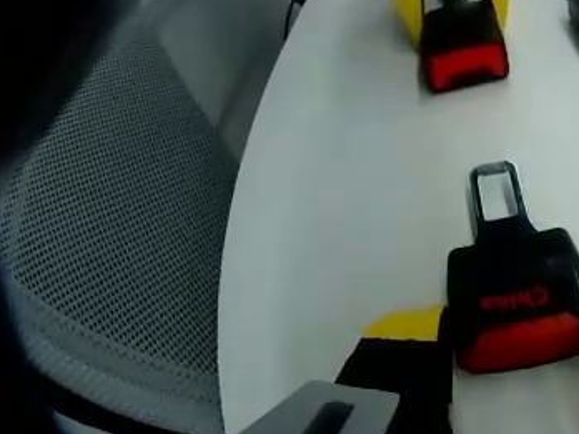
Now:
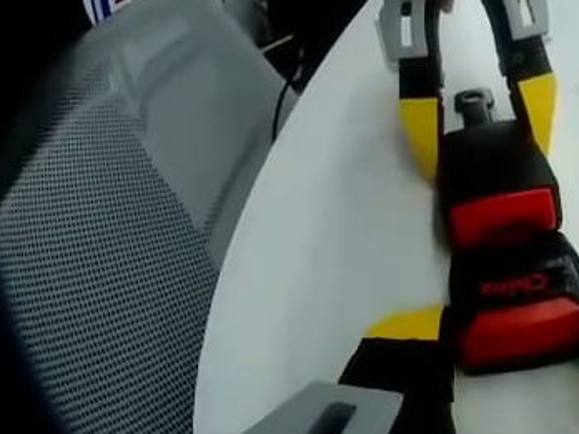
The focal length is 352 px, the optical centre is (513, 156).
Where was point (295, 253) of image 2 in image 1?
[309, 109]
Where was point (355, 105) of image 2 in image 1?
[351, 4]
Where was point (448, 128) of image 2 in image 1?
[429, 7]
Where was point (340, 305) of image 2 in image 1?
[346, 133]
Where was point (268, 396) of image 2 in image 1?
[287, 210]
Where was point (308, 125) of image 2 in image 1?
[312, 24]
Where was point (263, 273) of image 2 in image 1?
[283, 128]
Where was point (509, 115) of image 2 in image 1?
out of view
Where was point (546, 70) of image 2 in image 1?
out of view
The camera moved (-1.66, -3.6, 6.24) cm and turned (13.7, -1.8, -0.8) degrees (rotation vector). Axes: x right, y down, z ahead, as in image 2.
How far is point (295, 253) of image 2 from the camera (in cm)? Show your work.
Same point in image 1: (309, 109)
Lens distortion: too large to triangulate
Depth by eye ≈ 16.2 cm
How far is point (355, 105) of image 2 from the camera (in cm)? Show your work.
Same point in image 1: (351, 4)
Lens distortion: too large to triangulate
Depth by eye ≈ 28.9 cm
